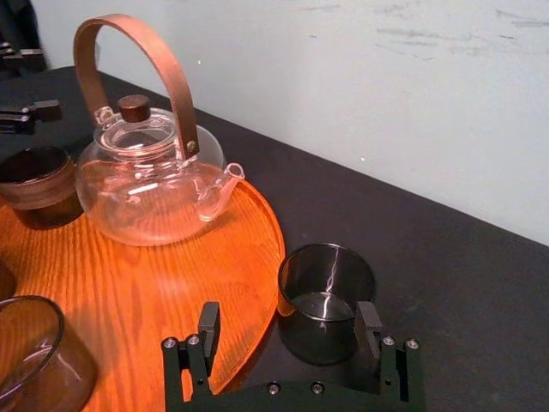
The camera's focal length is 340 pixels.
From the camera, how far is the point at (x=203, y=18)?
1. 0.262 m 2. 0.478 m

2. 0.478 m

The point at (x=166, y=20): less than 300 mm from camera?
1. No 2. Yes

1. No

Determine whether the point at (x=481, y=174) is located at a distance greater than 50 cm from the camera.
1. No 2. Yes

1. No

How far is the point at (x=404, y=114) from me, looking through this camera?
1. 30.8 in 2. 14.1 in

2. 14.1 in

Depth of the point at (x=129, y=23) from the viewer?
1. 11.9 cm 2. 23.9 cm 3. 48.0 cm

2. 23.9 cm

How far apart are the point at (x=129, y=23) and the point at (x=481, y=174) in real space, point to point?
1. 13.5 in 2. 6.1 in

1. 13.5 in

